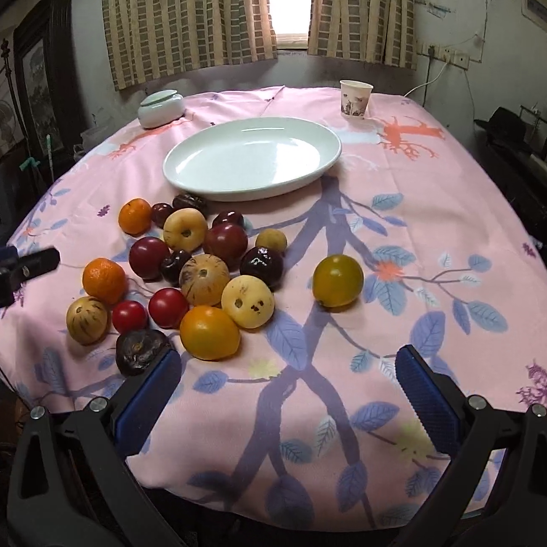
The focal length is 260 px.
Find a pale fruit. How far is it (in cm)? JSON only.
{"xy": [246, 301], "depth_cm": 17.7}
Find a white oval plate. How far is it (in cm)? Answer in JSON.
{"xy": [253, 158], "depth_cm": 36.0}
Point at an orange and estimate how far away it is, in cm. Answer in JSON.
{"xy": [209, 333], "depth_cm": 16.2}
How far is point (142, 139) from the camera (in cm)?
50.1
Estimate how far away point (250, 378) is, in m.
0.156
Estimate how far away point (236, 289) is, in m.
0.181
